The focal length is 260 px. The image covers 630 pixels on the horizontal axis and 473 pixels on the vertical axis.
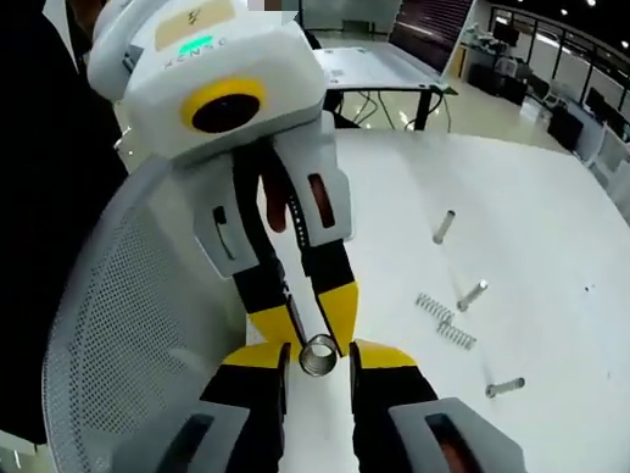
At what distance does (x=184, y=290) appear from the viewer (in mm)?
259

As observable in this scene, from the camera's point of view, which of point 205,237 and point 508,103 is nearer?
point 205,237

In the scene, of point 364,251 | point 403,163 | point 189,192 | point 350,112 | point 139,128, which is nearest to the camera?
point 139,128

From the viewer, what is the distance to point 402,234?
354 mm

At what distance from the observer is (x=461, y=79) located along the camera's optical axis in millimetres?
3533

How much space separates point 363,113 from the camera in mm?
2284

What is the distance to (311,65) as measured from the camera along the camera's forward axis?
67 mm

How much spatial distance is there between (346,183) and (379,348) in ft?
0.246

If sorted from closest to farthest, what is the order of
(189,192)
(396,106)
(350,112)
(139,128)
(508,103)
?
(139,128) → (189,192) → (350,112) → (396,106) → (508,103)

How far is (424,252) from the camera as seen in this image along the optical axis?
1.092 feet

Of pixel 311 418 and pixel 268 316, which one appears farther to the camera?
pixel 311 418

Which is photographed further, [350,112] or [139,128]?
[350,112]

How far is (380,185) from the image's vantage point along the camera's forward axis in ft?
1.382

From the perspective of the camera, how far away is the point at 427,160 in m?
0.478

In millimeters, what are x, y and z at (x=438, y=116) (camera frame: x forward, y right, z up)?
(2405, 1366, 1323)

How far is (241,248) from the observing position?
12.0 cm

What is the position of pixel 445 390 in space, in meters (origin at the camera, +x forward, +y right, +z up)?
(0.216, 0.140, -0.167)

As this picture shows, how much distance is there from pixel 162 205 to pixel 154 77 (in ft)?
0.744

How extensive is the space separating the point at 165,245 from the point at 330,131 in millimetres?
219

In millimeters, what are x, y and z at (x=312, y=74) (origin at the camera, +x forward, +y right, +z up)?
(71, -1, 52)

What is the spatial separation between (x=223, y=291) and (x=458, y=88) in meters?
4.593

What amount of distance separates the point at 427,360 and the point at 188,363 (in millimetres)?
267

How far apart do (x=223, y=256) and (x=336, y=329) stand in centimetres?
6.8
